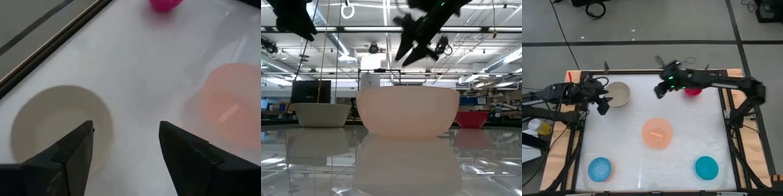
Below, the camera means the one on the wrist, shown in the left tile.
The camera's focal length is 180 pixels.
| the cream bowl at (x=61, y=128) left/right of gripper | left |
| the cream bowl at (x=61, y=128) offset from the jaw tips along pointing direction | 9.0 inches |
